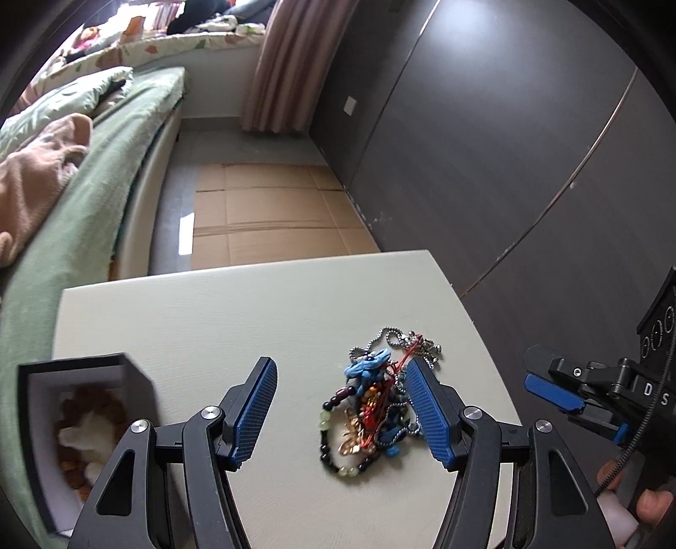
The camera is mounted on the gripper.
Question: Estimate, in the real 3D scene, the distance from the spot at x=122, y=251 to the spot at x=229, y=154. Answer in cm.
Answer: Roughly 97.8 cm in a straight line.

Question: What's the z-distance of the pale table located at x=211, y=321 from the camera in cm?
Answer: Approximately 19.2 cm.

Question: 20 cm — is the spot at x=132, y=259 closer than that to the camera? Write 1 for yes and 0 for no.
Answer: 0

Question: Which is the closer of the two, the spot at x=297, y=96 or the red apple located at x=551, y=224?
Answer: I'd need a view that shows the red apple, and this one doesn't.

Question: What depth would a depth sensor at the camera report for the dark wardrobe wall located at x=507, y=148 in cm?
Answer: Roughly 46.8 cm from the viewpoint.

